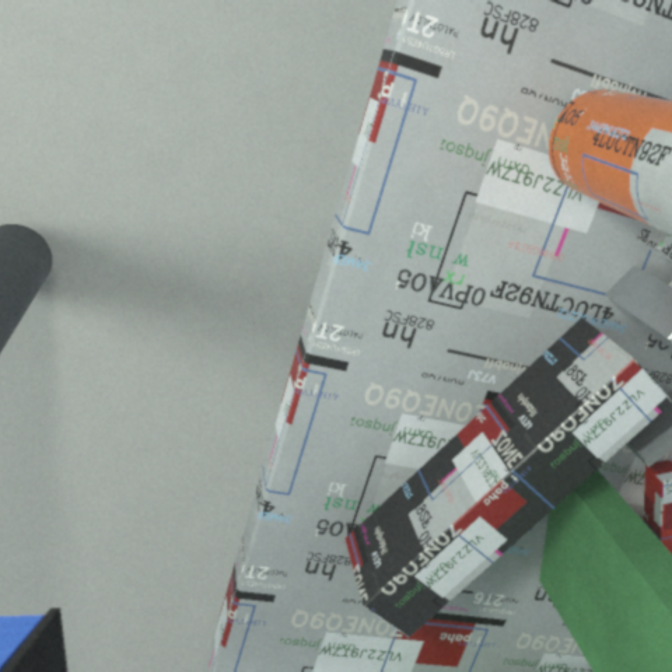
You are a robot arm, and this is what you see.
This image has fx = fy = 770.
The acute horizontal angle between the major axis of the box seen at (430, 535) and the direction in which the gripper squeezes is 42°.
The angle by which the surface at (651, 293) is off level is 90°.
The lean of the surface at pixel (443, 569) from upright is 90°.
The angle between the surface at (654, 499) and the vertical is 1°.
